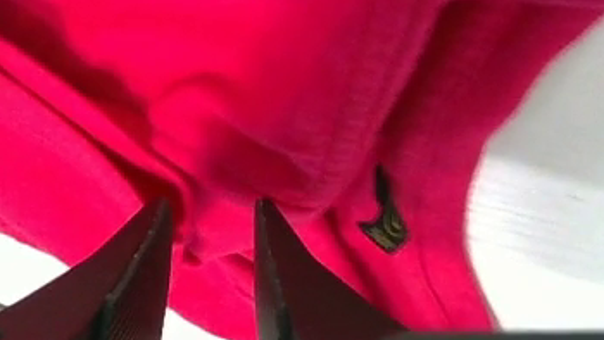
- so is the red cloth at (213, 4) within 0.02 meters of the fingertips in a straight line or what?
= nope
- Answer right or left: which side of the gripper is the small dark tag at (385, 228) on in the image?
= right
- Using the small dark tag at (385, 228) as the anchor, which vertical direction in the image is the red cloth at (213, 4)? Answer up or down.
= up
